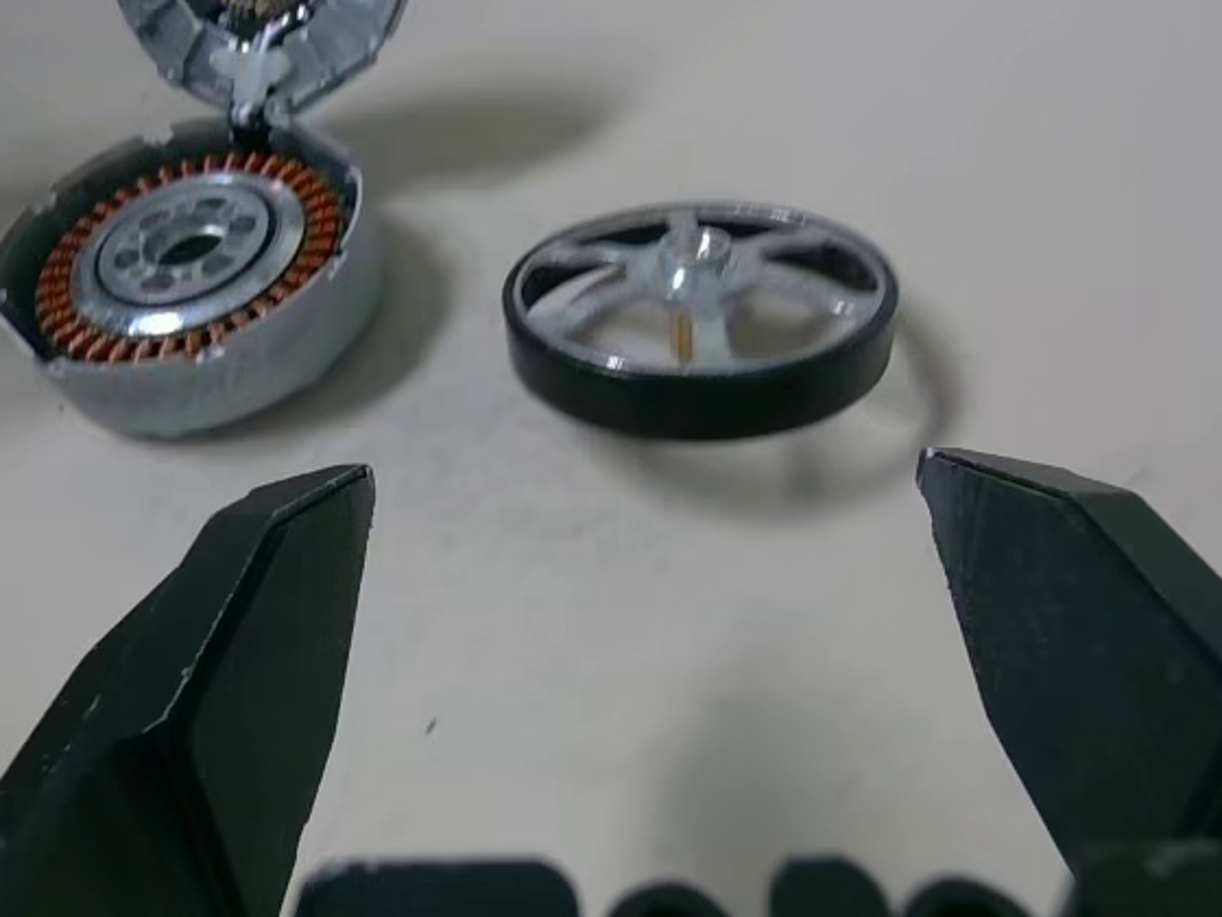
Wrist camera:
Operator: What width must the gripper clear to close on the round silvery metal assembly near (677, 322)?
Robot: roughly 0.077 m
Operator: What is the distance between the camera and the round silvery metal assembly near (677, 322)?
Robot: roughly 0.185 m
